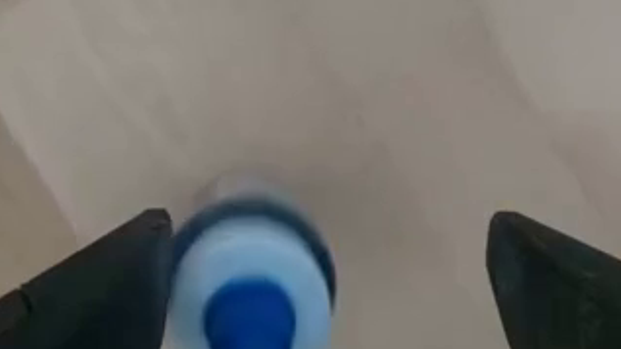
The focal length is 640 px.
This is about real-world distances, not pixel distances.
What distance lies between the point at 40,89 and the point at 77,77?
12 mm

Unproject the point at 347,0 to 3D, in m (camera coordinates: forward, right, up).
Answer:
(0.197, 0.011, 0.054)

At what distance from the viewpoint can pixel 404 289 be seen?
0.666ft

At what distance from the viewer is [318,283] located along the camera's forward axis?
0.335 ft

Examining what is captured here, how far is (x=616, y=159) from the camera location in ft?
0.69

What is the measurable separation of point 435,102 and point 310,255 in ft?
0.36

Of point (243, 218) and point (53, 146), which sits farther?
point (53, 146)

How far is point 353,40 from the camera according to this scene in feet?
0.65

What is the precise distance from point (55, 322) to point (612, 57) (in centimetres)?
19.4

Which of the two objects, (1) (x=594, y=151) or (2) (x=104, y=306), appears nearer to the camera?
(2) (x=104, y=306)

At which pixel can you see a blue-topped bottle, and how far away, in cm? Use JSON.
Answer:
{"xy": [249, 310], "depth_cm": 9.4}

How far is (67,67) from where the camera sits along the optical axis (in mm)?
188

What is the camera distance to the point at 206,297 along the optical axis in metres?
0.10

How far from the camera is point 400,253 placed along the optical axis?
202mm

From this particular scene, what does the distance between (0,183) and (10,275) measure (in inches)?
1.11

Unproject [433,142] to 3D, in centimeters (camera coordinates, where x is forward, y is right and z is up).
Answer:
(20.2, 3.8, 1.0)

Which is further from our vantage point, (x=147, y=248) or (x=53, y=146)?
(x=53, y=146)

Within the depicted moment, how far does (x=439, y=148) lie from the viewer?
20.2cm
